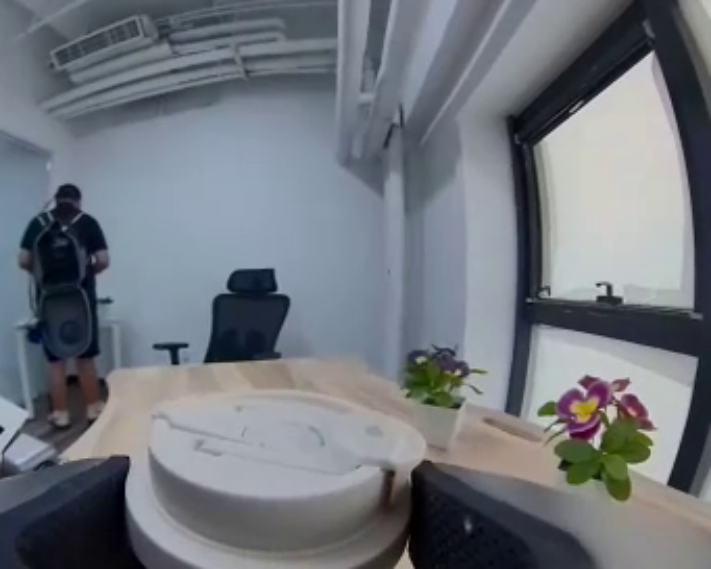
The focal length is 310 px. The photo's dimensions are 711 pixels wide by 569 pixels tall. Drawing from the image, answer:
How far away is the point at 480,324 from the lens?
4.775 feet

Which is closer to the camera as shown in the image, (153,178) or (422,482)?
(422,482)

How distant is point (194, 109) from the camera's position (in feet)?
7.962

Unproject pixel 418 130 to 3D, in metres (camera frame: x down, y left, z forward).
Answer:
(-1.010, -0.444, 2.065)

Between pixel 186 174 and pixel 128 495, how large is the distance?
2.910 m

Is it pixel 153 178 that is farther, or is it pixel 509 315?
pixel 153 178

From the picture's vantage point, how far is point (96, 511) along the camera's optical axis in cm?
4.4

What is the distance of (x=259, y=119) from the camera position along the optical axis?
8.145 feet

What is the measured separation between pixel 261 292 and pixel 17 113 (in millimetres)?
2802

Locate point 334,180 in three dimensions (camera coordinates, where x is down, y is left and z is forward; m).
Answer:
(-0.844, 0.145, 2.536)

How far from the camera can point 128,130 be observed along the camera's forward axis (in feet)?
7.720

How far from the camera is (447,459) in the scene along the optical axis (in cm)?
42.0

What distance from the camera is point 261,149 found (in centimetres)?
247.8

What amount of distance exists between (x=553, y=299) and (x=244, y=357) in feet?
5.172

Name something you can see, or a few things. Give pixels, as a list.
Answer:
- cream lid [278,472]

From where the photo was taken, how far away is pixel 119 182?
2.327 meters

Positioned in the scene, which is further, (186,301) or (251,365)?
(186,301)

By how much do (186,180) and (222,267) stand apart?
857 millimetres
